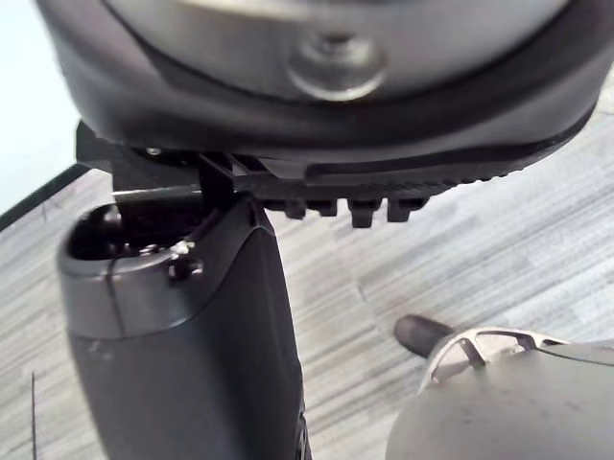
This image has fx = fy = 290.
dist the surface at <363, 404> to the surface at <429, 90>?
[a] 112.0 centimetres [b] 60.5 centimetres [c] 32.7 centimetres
b
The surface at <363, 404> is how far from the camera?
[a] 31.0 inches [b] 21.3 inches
b
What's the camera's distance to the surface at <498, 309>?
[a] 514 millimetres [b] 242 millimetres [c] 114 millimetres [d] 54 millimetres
a
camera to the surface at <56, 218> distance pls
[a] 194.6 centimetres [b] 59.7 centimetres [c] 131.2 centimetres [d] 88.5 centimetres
d
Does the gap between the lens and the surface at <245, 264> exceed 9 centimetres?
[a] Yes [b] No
b
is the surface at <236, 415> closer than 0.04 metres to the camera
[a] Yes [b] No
b
